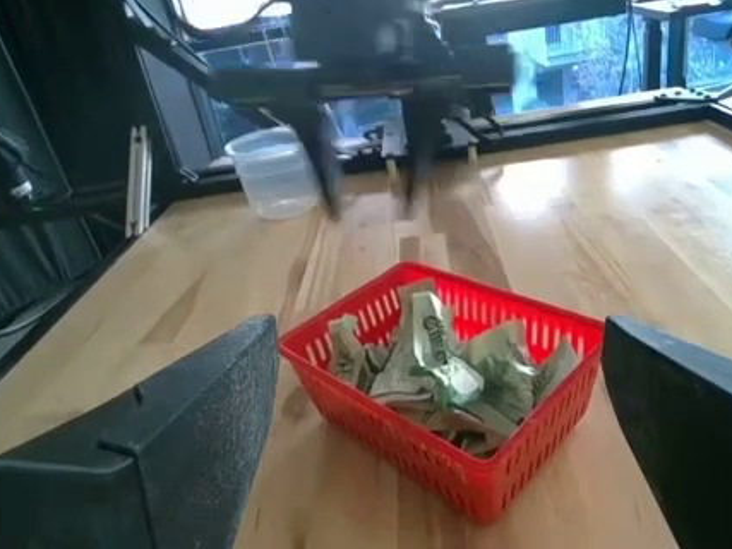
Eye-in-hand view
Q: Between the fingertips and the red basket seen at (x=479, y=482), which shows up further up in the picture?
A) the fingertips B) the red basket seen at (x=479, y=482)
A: A)
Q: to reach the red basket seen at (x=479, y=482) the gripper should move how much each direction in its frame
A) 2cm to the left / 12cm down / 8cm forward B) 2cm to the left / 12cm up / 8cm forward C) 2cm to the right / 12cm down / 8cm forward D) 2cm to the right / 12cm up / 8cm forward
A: C)
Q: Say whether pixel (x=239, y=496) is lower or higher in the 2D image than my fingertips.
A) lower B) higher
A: A)
